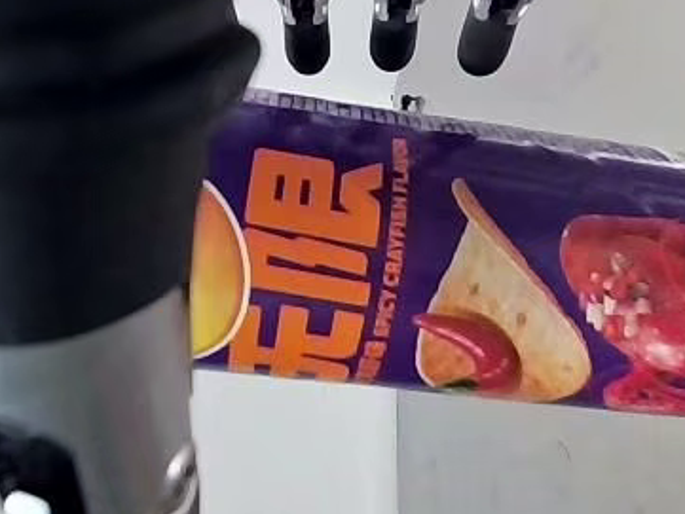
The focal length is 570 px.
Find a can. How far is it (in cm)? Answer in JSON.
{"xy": [384, 247], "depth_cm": 10.4}
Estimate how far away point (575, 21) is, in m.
0.293
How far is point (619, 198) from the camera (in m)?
0.113
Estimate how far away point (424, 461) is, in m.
0.444
